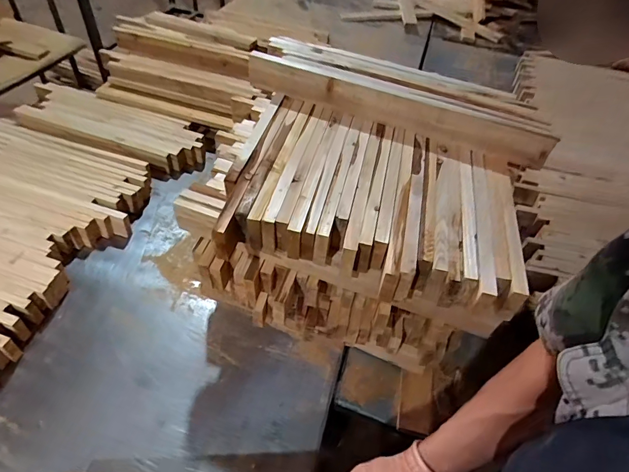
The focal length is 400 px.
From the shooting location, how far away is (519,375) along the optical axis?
17.68 inches

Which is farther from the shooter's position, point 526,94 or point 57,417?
point 526,94

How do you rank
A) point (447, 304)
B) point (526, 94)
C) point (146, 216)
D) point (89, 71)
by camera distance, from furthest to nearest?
point (89, 71), point (526, 94), point (146, 216), point (447, 304)

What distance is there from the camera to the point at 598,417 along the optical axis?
0.276 metres

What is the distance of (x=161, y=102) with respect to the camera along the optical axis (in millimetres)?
1174

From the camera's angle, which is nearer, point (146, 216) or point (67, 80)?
point (146, 216)

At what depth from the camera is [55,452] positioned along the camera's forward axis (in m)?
0.629

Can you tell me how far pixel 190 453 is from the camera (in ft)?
2.102

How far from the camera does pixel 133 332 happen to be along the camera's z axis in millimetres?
775

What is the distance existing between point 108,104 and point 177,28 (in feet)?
1.063

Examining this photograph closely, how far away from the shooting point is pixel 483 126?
0.644 metres

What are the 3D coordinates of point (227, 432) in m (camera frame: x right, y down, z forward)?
(-0.145, 0.328, 0.664)

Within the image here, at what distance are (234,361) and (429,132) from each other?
1.769 ft

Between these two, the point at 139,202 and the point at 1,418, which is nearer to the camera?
the point at 1,418

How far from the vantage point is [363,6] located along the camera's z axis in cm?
204.5

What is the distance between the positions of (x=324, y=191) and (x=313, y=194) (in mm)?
17

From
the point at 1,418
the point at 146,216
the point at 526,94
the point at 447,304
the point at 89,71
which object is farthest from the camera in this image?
the point at 89,71

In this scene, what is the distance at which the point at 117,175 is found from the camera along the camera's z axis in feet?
3.205

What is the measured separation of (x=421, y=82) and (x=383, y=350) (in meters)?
0.486

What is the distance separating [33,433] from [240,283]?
16.60 inches

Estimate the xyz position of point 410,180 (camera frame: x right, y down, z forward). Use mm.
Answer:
(142, -82, 591)

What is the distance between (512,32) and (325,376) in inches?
84.71

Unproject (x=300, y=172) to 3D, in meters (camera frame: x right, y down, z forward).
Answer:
(-0.020, -0.093, 0.583)
